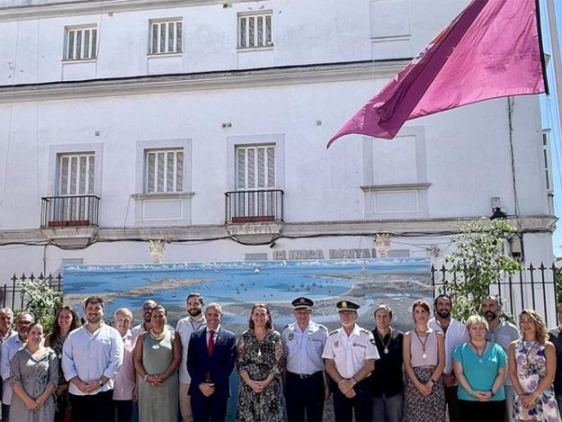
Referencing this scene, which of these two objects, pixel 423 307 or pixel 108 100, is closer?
pixel 423 307

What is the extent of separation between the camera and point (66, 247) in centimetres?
1407

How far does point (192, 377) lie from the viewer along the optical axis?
253 inches

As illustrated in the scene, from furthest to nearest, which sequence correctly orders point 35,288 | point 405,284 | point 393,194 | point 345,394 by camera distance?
point 393,194
point 35,288
point 405,284
point 345,394

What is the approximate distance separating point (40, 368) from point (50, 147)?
9789 millimetres

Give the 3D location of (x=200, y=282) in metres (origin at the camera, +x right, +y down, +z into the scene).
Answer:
(-1.16, 1.02, 8.60)

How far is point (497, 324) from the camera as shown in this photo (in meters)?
6.85

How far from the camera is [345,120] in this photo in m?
13.9

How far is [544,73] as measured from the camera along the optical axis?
6062 mm

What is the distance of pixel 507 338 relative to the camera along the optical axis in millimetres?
6679

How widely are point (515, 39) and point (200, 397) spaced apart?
5019 mm

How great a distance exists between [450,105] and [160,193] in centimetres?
896

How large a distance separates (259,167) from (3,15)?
796 centimetres

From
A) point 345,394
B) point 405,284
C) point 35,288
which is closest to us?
point 345,394

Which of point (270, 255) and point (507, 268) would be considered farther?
point (270, 255)

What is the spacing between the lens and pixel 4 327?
6.75m

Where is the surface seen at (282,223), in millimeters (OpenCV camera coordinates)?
(38, 282, 13401)

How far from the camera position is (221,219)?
1381cm

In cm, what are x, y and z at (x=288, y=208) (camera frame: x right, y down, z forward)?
(16, -6, 1371)

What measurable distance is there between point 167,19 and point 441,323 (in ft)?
36.8

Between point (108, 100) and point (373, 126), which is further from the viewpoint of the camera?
point (108, 100)

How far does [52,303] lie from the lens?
32.1 feet

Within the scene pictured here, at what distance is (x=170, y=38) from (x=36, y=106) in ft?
12.4
